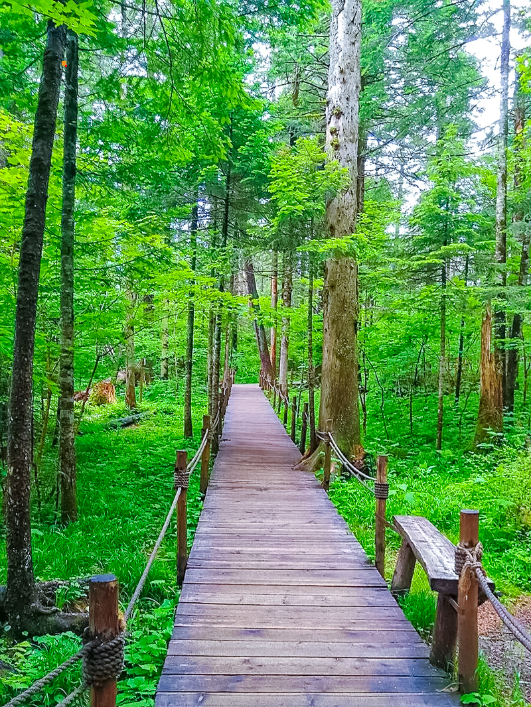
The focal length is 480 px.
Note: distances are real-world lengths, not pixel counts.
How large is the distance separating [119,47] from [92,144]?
2.95 meters

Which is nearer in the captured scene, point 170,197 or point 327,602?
point 327,602

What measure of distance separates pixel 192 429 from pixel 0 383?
830cm

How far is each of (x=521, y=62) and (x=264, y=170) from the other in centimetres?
573

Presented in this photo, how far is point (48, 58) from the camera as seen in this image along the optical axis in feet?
14.5

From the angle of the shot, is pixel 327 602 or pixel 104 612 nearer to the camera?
pixel 104 612

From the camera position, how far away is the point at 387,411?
16.8 m

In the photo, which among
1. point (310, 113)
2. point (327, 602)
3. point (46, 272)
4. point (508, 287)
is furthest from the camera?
point (310, 113)

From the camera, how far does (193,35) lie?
5.66 meters

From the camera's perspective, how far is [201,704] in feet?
9.16

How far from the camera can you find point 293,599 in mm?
4125

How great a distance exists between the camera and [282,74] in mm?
16672

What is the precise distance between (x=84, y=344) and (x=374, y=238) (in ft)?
24.6

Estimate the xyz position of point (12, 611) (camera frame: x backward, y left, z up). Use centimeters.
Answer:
(-414, 220, -224)

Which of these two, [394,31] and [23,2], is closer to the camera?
[23,2]

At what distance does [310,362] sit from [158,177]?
612cm

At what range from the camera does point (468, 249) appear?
11.8 metres

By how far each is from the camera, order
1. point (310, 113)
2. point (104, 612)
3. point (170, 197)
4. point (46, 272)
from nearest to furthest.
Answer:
point (104, 612), point (46, 272), point (170, 197), point (310, 113)

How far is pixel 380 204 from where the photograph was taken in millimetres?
14859

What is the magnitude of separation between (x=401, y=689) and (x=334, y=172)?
7660mm

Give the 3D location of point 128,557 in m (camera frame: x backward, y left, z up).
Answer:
(-5.71, 1.64, -2.44)

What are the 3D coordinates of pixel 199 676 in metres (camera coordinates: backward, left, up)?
(-3.06, 0.42, -2.07)

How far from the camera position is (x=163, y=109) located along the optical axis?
260 inches
